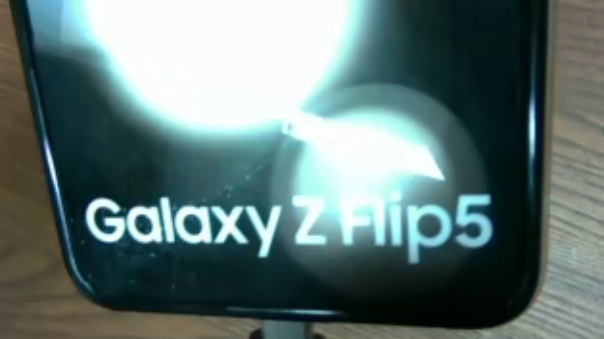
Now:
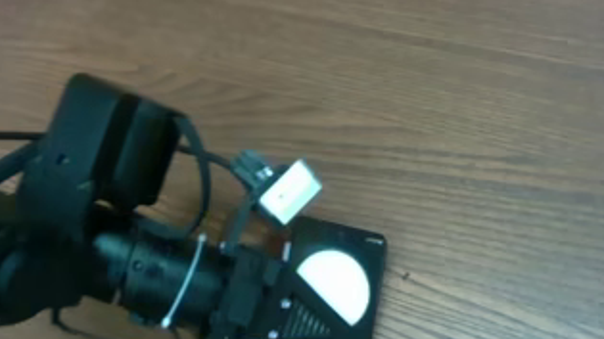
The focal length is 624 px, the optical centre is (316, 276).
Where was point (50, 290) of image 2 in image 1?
moved
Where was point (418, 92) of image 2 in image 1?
out of view
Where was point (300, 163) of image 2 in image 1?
moved
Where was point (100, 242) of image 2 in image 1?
moved
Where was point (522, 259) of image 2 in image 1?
out of view
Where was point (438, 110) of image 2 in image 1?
out of view
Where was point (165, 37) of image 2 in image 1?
out of view
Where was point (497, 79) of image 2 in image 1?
out of view
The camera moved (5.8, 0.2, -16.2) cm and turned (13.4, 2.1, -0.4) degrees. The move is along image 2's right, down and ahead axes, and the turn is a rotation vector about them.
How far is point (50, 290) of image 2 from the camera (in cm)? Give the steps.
In image 1: it moved, so can't triangulate
Depth ≈ 31.6 cm
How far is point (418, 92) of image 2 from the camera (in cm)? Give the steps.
In image 1: out of view, so can't triangulate
Depth ≈ 52.3 cm
